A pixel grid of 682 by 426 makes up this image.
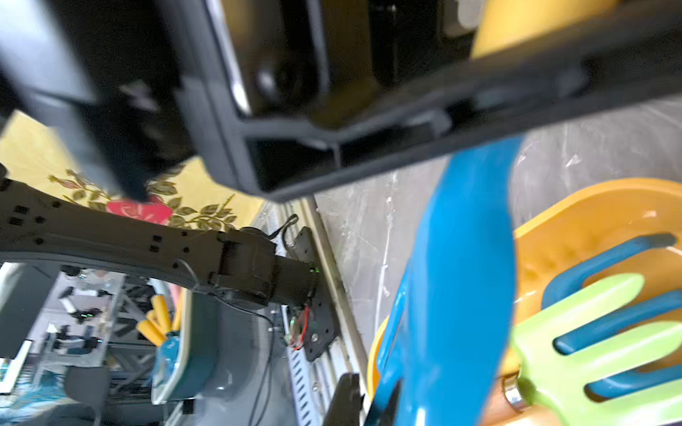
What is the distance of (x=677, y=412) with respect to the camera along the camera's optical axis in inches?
6.02

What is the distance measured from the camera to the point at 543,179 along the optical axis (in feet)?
0.86

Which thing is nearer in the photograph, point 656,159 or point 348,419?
point 348,419

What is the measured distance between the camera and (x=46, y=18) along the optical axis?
0.148 feet

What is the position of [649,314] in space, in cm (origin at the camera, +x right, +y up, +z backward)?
(17.6, -5.4, -17.1)

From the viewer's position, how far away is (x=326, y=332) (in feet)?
1.39

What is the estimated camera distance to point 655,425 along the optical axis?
6.30 inches

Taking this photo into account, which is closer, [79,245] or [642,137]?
[642,137]

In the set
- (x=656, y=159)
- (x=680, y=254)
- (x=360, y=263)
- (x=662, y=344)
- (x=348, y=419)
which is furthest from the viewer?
(x=360, y=263)

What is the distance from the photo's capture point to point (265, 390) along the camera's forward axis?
52.1 cm

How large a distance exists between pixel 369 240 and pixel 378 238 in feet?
0.06

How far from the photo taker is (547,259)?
0.22 metres

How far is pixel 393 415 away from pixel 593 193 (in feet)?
0.57

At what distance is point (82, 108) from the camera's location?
5.2 cm

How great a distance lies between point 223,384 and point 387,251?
1.563ft

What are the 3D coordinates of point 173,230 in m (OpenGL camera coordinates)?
(-0.191, -0.019, -0.378)

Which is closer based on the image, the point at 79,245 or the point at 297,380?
the point at 79,245

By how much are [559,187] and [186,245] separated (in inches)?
15.16

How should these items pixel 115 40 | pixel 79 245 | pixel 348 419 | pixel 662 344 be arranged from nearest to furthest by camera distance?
1. pixel 115 40
2. pixel 348 419
3. pixel 662 344
4. pixel 79 245

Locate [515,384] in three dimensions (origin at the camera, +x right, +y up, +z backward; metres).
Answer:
(0.119, -0.109, -0.211)

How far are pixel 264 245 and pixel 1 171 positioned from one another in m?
0.26

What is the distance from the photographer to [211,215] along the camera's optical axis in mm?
734

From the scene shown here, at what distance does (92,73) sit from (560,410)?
0.878 ft
